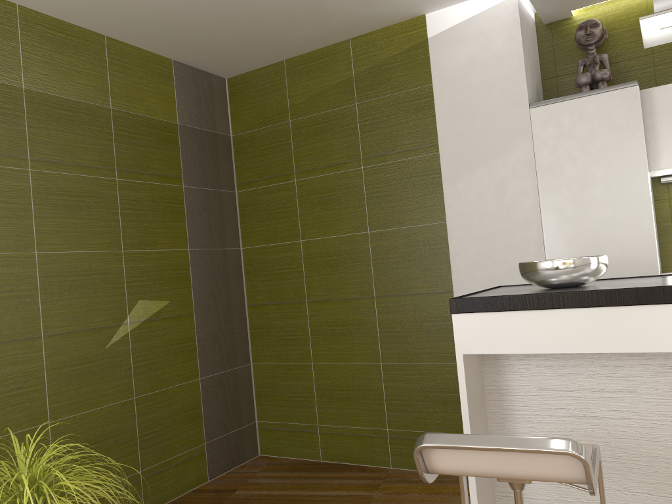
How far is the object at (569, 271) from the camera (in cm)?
216.9
